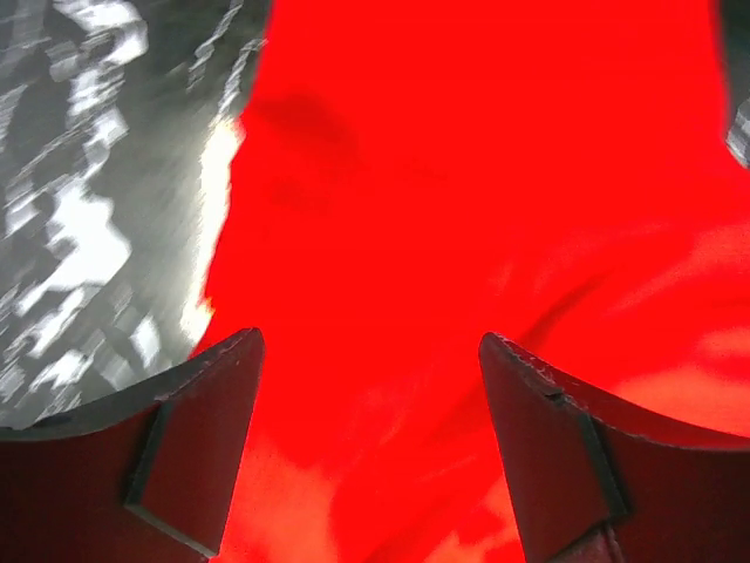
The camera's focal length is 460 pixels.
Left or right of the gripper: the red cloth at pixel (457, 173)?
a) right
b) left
a
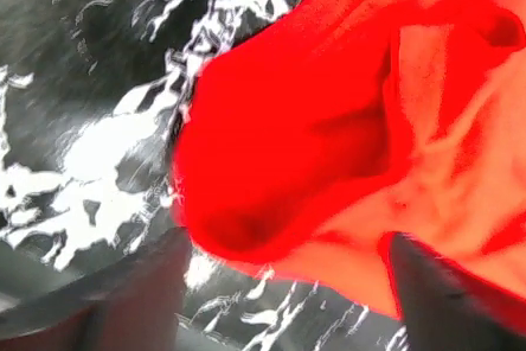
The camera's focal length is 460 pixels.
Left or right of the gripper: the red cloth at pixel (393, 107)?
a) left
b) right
b
